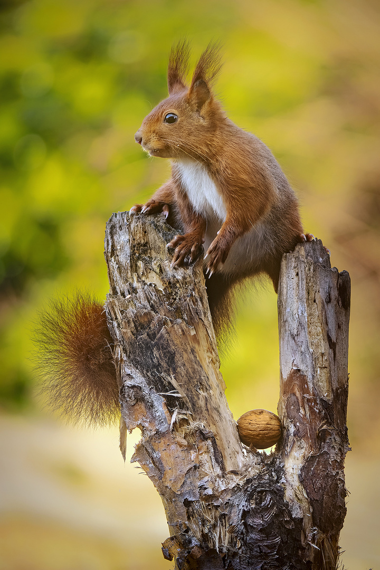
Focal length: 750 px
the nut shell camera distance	25.9 inches.
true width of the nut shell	1.3 inches.
